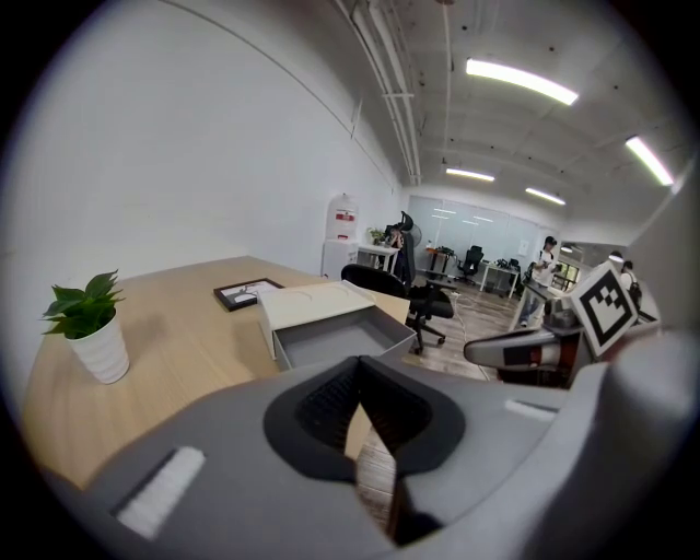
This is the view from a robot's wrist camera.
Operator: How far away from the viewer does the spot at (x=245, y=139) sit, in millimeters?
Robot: 671
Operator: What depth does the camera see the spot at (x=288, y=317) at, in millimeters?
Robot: 269
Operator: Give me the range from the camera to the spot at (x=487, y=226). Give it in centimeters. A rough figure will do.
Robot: 379
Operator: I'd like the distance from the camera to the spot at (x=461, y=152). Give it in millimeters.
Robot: 3116
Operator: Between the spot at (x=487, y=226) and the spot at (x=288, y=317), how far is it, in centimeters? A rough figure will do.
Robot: 550
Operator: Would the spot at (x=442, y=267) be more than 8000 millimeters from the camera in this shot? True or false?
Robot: False.
